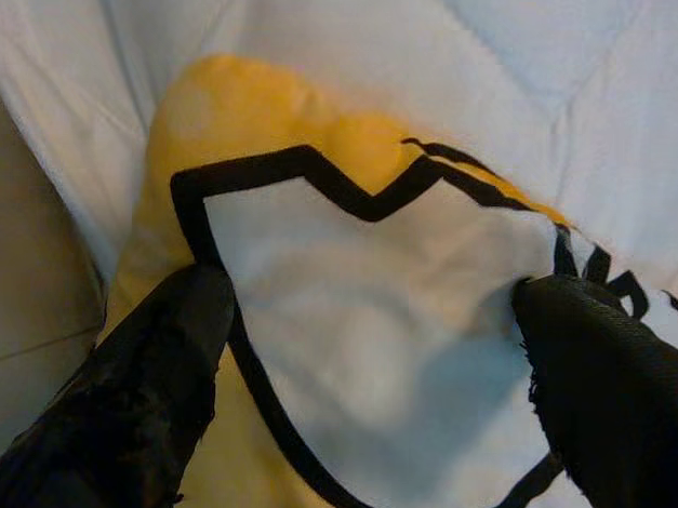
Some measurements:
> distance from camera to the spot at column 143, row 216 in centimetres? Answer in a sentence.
That's 10 centimetres.
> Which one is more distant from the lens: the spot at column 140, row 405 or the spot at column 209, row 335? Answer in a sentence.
The spot at column 209, row 335 is the more distant one.
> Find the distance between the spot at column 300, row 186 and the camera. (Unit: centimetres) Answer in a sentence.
I'd estimate 10 centimetres.
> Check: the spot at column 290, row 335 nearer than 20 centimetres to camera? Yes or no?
Yes.
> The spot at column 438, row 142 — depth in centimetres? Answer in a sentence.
Its depth is about 10 centimetres.
